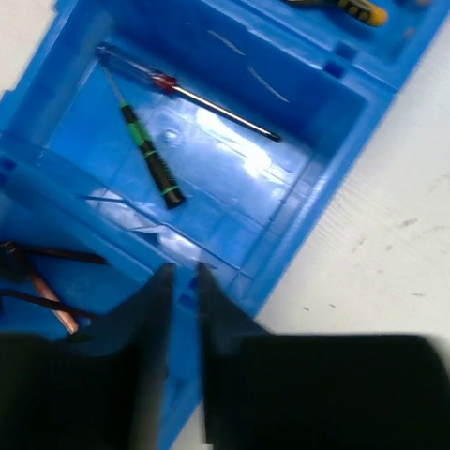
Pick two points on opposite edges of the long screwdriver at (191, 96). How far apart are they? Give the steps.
True size ≈ 17.4 cm
Opposite edges: (97, 49), (279, 140)
Apparent size = sqrt((279 - 97)^2 + (140 - 49)^2) = 203 px
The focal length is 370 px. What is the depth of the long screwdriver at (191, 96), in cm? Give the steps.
Distance = focal length * true size / apparent size = 370 * 17.4 / 203 = 31.7 cm
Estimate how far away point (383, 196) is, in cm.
30.1
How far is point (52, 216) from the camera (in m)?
0.216
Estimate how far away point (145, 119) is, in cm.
31.7
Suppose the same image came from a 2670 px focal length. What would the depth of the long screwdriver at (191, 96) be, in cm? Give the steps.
Distance = focal length * true size / apparent size = 2670 * 17.4 / 203 = 228.9 cm
